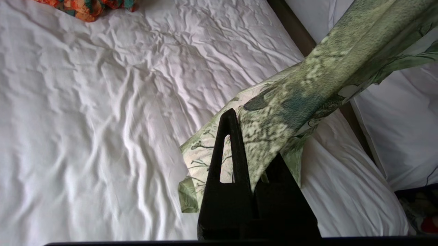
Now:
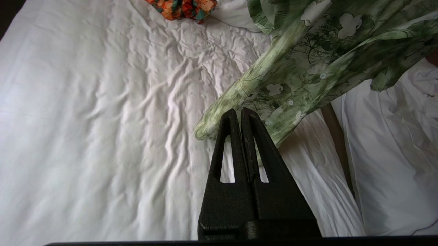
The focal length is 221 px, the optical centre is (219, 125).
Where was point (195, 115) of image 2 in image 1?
[165, 144]
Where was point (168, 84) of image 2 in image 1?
[116, 117]
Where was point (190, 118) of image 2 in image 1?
[159, 152]
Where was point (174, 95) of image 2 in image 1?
[128, 130]
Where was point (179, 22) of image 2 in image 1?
[106, 20]
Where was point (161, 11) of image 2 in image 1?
[74, 13]
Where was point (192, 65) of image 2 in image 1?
[140, 76]
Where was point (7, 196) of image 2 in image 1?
out of view
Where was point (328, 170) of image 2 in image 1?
[339, 143]
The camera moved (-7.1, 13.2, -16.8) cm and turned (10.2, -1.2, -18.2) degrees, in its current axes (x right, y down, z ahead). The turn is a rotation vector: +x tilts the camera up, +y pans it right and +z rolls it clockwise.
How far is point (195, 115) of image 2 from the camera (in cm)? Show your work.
Match in image 1: (165, 144)
Lens distortion: small
Without the rotation = (165, 144) rotated by (-10.2, 1.2, 18.2) degrees = (159, 166)
Disparity in y = 166 - 115 = 51 px
Pixels from centre = 166 - 125 = 41 px
Depth = (focal length * move down - pixels from centre * move ahead) / disparity = (221 * 13.2 - 41 * (-16.8)) / 51 = (2917.2 - (-688.8)) / 51 = 3606 / 51 = 70.7 cm
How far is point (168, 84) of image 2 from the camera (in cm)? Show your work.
Match in image 1: (116, 117)
Lens distortion: small
Without the rotation = (116, 117) rotated by (-10.2, 1.2, 18.2) degrees = (123, 125)
Disparity in x = 123 - 168 = -45 px
Pixels from centre = 123 - 219 = -96 px
Depth = (focal length * move right - pixels from centre * move ahead) / disparity = (221 * (-7.1) - (-96) * (-16.8)) / (-45) = (-1569.1 - 1612.8) / (-45) = -3181.9 / (-45) = 70.7 cm
